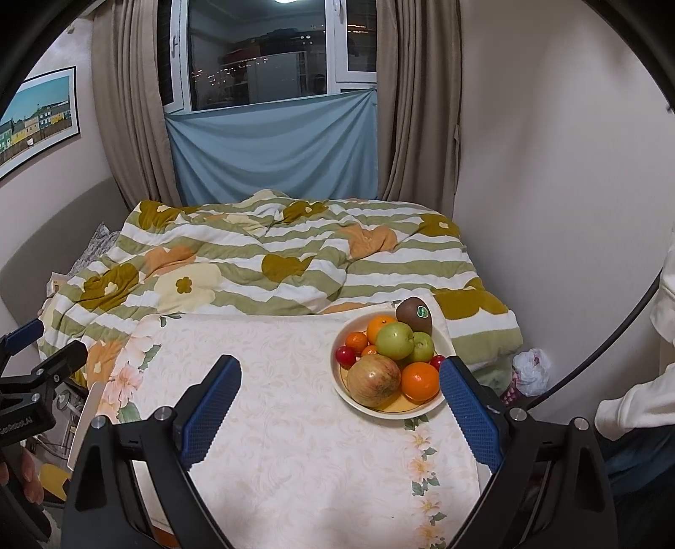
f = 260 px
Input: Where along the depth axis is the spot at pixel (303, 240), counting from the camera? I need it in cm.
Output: roughly 103.0 centimetres
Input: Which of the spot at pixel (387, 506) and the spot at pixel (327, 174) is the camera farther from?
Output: the spot at pixel (327, 174)
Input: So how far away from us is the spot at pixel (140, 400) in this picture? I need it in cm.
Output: roughly 32.7 centimetres
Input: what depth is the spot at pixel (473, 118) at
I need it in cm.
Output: roughly 91.5 centimetres
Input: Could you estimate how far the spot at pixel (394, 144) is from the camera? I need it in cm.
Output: roughly 123.2 centimetres
